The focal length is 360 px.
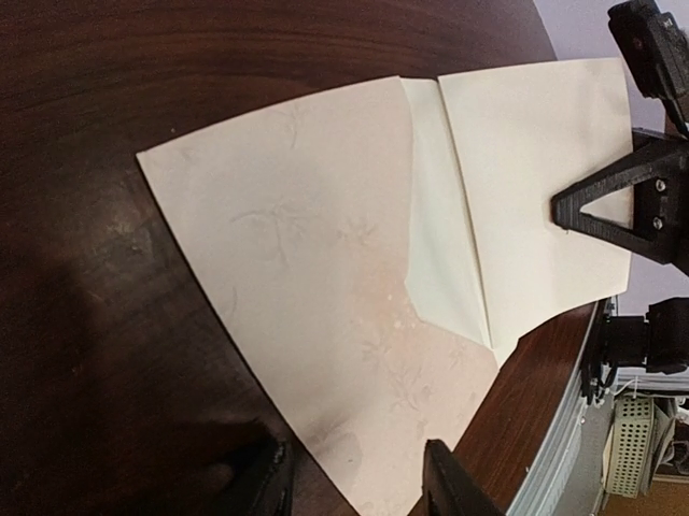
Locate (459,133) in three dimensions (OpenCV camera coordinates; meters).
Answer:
(0.049, -0.063, 0.156)

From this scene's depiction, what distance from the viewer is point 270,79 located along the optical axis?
0.10 meters

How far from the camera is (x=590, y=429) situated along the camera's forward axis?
390 millimetres

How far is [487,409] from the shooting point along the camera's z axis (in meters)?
0.18

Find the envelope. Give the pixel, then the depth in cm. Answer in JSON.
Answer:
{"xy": [313, 280], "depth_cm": 10.6}

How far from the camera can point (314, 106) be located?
4.32 inches

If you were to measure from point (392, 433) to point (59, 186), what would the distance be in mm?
130

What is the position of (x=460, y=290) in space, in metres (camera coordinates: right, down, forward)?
(0.048, 0.010, 0.159)

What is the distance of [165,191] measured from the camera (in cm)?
7.8

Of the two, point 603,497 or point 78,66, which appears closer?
point 78,66

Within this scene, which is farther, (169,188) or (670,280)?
(670,280)

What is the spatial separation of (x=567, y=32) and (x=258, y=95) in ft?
1.83

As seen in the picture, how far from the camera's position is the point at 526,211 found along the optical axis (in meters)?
0.17

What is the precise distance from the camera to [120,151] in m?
0.07

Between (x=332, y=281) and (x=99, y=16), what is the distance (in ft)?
0.34

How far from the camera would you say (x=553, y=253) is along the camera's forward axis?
0.18 m

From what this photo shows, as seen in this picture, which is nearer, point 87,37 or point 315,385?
point 87,37

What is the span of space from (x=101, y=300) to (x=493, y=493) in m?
0.23
